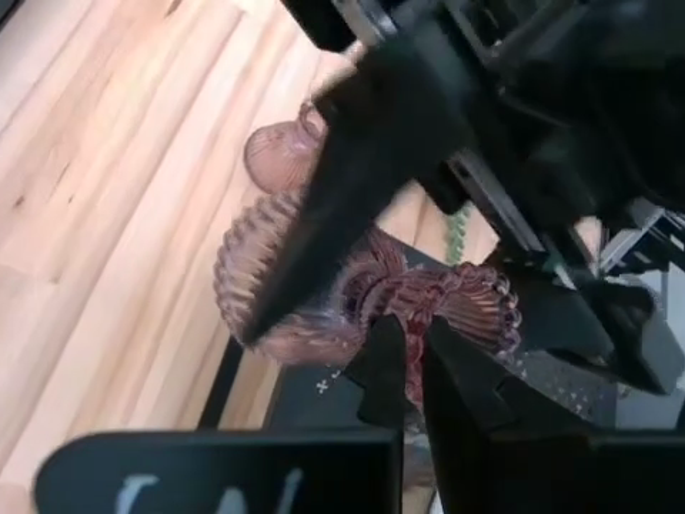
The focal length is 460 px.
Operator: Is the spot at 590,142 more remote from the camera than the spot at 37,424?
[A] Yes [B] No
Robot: B
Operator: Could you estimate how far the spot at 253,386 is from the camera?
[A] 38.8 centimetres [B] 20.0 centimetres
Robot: A
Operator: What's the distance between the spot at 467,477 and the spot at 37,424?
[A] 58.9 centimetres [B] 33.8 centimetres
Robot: B
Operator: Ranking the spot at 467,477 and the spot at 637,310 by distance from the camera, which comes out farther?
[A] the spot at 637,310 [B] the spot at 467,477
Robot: A
